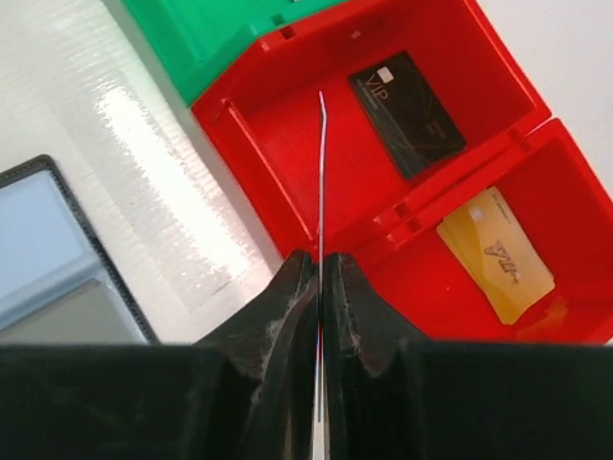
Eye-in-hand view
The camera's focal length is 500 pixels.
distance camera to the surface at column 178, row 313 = 29.9 cm.
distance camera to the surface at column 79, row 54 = 31.1 cm.
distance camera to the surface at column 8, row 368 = 3.3 cm.
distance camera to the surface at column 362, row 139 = 34.4 cm.
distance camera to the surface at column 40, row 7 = 31.1 cm.
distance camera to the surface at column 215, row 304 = 30.5 cm.
